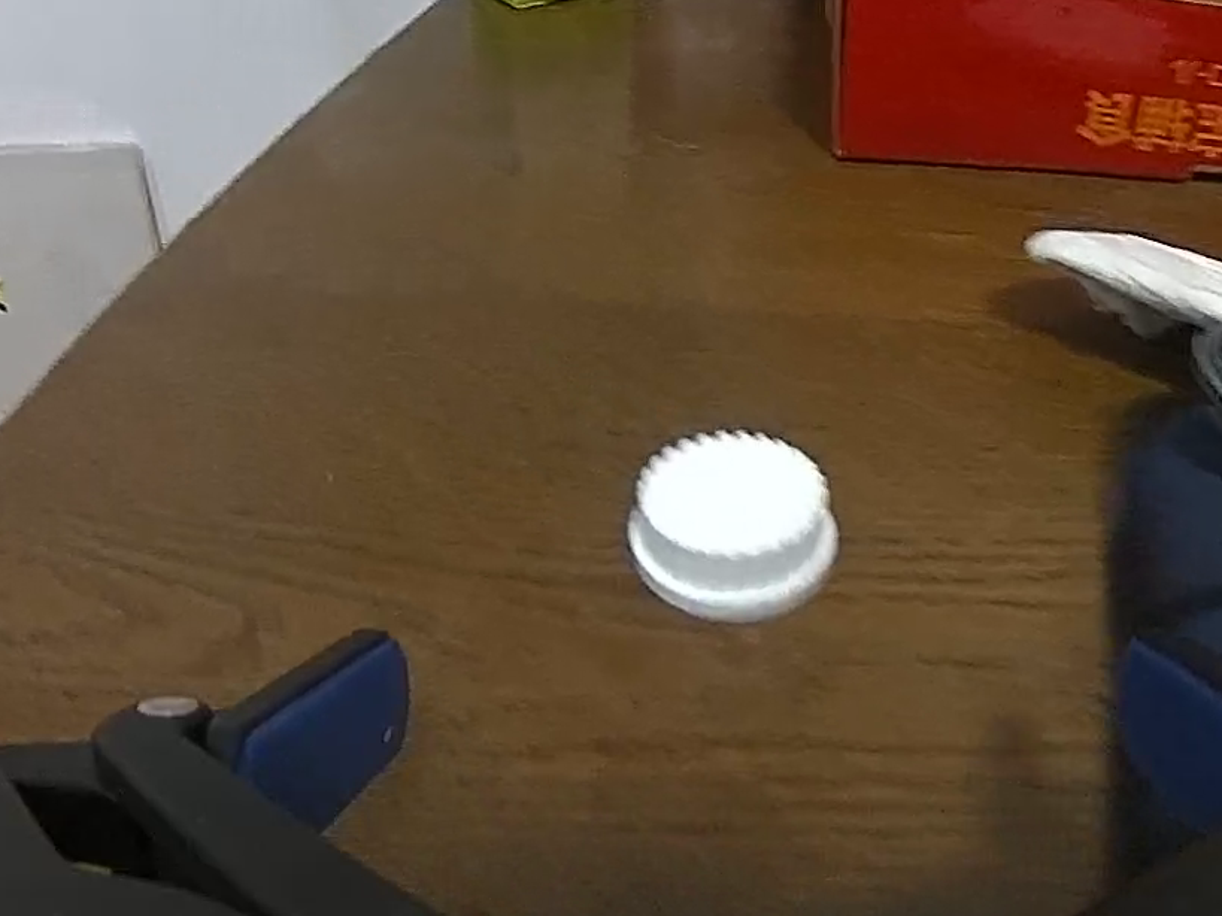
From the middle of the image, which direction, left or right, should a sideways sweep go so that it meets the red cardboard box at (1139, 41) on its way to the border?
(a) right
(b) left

a

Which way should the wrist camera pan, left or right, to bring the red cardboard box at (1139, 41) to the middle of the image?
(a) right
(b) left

a

